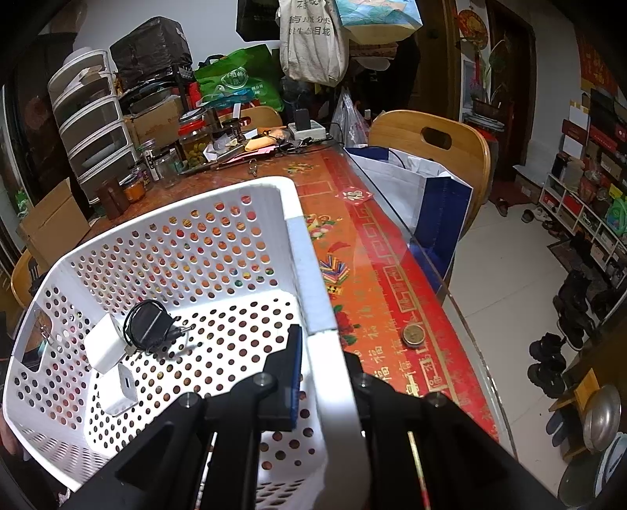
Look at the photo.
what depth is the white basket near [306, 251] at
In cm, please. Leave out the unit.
10.8

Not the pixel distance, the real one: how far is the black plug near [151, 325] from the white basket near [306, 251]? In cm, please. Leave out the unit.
16.8

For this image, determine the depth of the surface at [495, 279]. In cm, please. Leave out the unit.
113.5

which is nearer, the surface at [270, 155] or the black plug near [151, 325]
black plug near [151, 325]

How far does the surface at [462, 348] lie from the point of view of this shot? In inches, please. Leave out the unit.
7.3

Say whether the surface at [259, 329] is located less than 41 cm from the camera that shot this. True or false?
true

